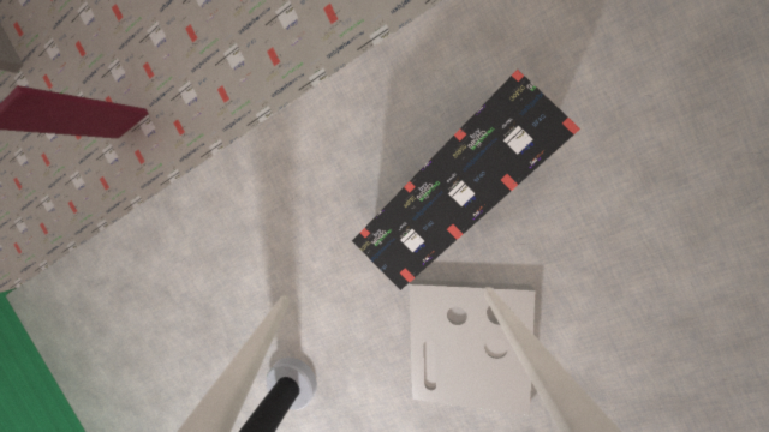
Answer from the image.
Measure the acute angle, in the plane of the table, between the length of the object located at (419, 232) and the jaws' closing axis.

44°

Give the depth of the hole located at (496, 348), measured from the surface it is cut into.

0.4 centimeters

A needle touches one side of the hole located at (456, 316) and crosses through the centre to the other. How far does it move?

2.8 centimeters

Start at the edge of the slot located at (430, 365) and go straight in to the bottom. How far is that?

0.7 centimeters

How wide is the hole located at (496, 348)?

3.1 centimeters

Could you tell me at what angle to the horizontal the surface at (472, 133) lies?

0°

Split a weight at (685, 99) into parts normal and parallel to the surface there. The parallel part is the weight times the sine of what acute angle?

0°

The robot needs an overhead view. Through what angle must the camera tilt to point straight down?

16°

